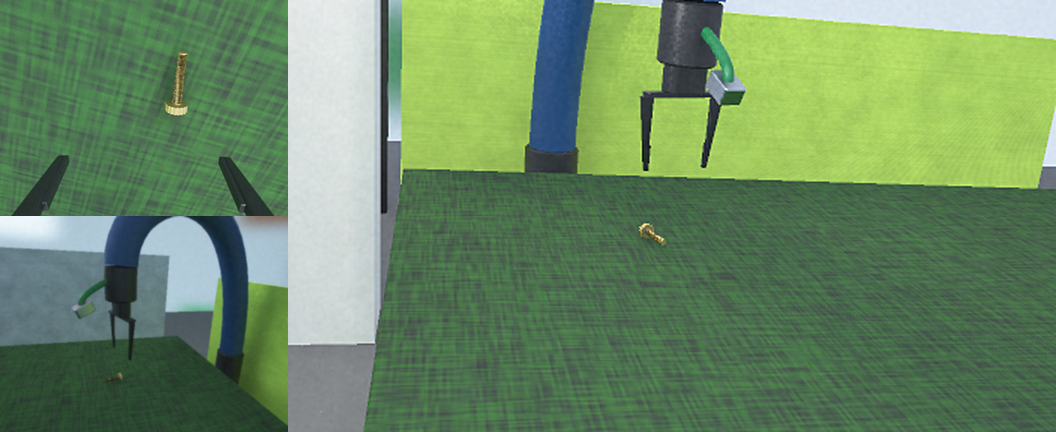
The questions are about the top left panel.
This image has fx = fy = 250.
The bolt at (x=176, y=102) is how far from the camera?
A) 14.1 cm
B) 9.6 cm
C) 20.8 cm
C

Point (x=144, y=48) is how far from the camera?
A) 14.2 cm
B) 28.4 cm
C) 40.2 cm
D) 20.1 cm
D

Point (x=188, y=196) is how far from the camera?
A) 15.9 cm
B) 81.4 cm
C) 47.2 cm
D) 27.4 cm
D

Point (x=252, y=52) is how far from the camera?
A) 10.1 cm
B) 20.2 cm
B

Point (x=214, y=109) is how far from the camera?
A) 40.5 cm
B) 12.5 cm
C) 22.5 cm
C

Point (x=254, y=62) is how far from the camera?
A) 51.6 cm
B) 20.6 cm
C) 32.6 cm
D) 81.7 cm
B

